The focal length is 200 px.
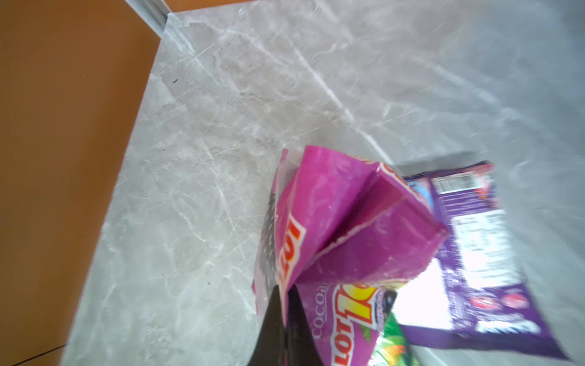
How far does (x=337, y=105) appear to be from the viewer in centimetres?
28.6

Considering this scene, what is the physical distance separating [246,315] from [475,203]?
0.27 m

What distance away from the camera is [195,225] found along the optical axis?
0.30 meters

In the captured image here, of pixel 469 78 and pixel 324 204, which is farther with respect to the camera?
pixel 469 78

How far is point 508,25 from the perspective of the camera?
0.25 metres

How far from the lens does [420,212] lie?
0.08 m

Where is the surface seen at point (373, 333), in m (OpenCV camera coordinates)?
(0.045, 0.073, 0.104)

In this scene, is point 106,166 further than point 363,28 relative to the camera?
Yes

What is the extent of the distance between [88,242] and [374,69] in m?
0.53

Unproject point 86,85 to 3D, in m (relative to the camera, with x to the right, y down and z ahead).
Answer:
(-0.338, -0.150, 0.348)

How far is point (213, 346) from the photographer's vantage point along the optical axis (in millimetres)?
260

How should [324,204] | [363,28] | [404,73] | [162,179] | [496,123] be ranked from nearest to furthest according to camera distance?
1. [324,204]
2. [496,123]
3. [404,73]
4. [363,28]
5. [162,179]

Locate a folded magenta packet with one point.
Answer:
(348, 221)

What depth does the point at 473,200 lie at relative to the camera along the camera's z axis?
18.9 centimetres

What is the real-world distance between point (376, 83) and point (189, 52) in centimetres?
34.2

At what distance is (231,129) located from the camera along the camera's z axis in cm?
32.5

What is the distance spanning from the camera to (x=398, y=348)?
7.44 inches

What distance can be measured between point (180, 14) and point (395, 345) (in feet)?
1.99
